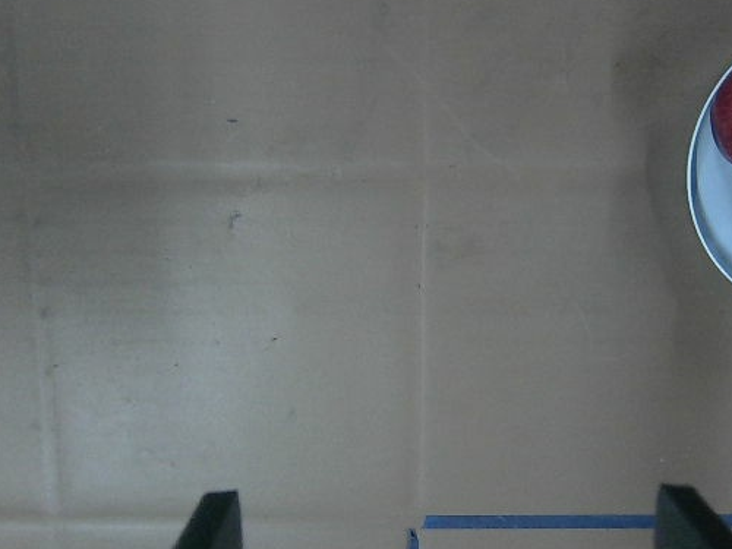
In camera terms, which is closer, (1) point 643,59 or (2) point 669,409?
(1) point 643,59

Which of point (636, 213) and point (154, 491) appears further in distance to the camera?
point (154, 491)

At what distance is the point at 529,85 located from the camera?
416 millimetres

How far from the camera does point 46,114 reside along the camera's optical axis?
428 mm

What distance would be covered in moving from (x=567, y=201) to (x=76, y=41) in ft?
1.050

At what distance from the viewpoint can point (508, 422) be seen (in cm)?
45.4

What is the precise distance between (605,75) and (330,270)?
211 mm

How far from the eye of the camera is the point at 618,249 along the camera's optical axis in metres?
0.432

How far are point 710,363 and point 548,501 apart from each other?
0.468 feet

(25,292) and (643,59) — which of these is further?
(25,292)

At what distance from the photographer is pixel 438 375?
0.450 meters

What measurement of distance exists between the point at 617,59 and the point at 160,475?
402 millimetres

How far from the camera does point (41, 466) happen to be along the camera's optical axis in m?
0.468

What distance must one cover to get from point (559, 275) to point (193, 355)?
24.4 cm

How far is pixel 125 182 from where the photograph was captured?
1.425ft

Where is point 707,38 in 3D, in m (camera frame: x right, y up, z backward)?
(0.210, 0.145, -0.407)

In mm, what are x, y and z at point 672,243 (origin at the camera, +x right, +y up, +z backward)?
(197, 20, -430)

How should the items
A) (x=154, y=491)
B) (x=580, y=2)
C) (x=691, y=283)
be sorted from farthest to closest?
(x=154, y=491) → (x=691, y=283) → (x=580, y=2)

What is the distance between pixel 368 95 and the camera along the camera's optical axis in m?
0.420

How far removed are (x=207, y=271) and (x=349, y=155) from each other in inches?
4.65

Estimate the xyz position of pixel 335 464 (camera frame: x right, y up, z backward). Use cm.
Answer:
(-2.0, -12.9, -46.3)

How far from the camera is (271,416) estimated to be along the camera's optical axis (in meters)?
0.458

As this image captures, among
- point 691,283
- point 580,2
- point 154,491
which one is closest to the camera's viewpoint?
point 580,2
